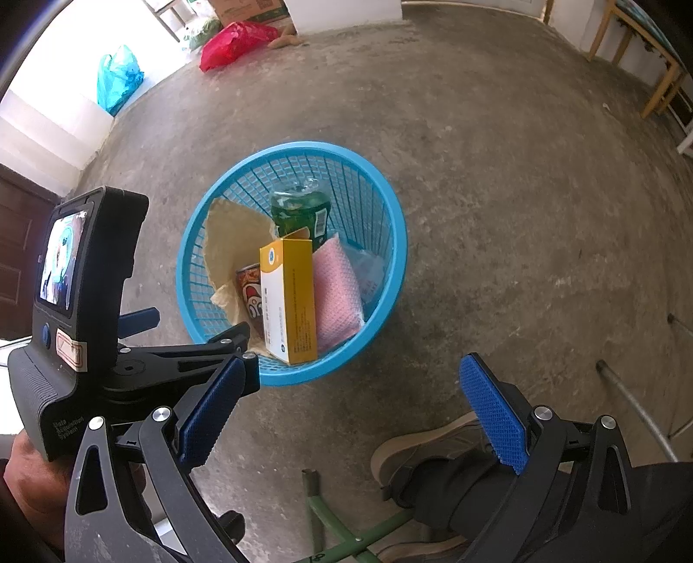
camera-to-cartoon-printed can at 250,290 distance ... 11.3 in
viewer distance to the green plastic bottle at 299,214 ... 10.6 in
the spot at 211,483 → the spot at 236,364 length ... 22.6 in
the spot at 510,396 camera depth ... 3.0 in
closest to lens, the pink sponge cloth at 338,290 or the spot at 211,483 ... the pink sponge cloth at 338,290
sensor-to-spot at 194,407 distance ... 2.8 in
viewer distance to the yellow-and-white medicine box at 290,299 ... 9.0 in
